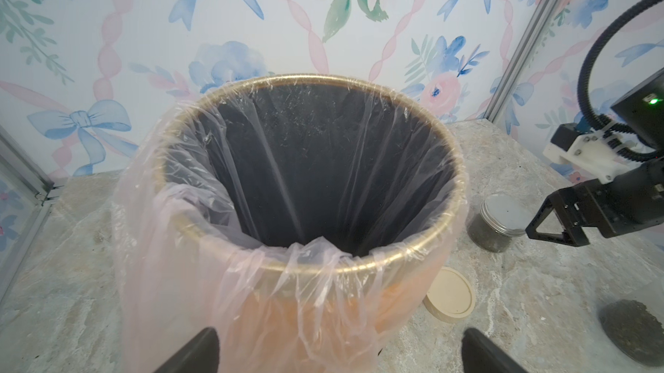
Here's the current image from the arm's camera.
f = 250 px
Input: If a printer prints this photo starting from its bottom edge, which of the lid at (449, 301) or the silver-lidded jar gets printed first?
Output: the lid
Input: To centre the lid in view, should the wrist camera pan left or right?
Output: right
